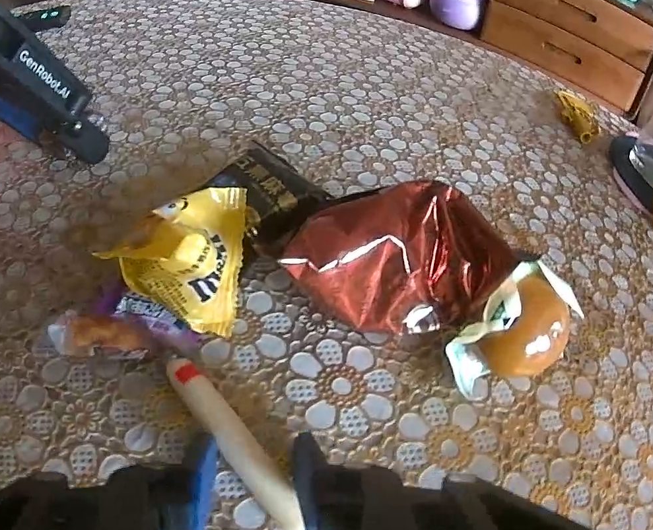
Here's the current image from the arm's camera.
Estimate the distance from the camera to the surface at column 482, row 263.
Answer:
16.1cm
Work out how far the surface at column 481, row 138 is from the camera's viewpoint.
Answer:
32.2cm
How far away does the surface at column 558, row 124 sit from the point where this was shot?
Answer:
36.3cm
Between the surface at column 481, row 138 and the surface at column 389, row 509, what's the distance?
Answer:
29.4cm
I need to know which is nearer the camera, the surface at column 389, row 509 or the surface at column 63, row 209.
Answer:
The surface at column 389, row 509
